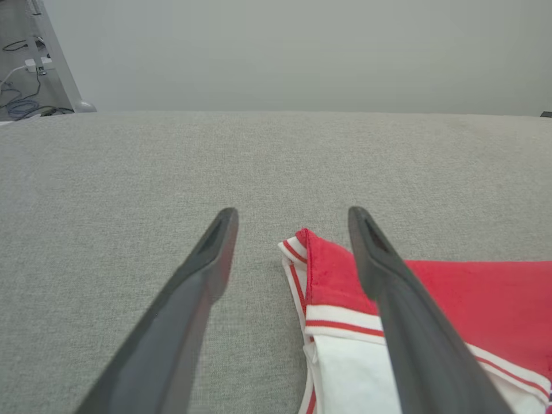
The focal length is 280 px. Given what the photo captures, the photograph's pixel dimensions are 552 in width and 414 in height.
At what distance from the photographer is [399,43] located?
557 mm

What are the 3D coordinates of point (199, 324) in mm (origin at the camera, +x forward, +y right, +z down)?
(72, -20, 30)

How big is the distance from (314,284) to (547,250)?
0.248m

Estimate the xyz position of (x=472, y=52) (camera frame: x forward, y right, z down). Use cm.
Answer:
(57.1, 42.7, -33.6)

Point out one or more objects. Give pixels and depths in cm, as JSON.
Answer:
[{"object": "metal frame leg", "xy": [56, 57], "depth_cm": 55.6}]

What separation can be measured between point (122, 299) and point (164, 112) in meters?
0.296

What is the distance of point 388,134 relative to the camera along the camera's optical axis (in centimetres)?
38.5

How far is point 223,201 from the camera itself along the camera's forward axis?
272 mm

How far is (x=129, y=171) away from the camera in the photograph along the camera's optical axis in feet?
0.973

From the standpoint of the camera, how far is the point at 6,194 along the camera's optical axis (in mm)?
271

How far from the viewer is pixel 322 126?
0.393m

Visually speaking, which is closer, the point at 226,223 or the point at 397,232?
the point at 226,223

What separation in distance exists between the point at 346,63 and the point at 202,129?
1.284ft

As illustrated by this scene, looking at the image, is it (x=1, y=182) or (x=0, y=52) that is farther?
(x=0, y=52)

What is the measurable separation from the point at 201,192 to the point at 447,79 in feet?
2.098

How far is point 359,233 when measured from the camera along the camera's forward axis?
0.094m

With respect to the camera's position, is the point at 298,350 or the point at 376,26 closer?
the point at 298,350

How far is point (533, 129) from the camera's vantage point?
0.453m
